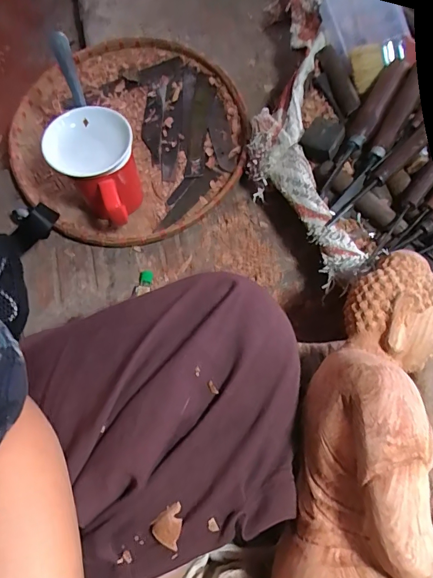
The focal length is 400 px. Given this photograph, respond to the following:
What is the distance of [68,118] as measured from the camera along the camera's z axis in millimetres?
425

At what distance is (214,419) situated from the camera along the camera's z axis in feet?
0.742

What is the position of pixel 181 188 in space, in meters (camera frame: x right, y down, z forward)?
(-0.045, -0.129, 0.506)

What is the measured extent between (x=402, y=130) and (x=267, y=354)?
327 mm

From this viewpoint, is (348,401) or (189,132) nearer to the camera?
(348,401)

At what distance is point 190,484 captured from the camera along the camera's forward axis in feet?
0.779

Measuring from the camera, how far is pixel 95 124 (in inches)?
17.10

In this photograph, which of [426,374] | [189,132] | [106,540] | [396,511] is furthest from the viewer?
[189,132]

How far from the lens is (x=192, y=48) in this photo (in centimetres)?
57.8

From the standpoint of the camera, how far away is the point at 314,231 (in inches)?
15.94

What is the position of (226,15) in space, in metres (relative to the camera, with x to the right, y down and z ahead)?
(0.014, -0.390, 0.563)

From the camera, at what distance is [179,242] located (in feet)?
1.597

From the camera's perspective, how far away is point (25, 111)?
1.838ft

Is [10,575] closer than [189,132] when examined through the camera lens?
Yes

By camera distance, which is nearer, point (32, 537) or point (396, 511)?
point (32, 537)

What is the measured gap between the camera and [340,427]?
240 mm

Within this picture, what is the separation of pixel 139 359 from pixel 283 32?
0.577 metres

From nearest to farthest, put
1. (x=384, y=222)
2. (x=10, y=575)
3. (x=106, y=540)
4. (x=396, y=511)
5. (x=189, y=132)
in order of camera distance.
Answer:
(x=10, y=575), (x=396, y=511), (x=106, y=540), (x=384, y=222), (x=189, y=132)

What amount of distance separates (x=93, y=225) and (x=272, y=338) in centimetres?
32.5

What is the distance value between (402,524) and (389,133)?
1.219 ft

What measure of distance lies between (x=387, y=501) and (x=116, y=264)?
0.375 m

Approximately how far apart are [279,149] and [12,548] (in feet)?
1.342

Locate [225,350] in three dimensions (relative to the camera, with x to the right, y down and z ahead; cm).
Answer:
(0.5, 3.5, 22.5)
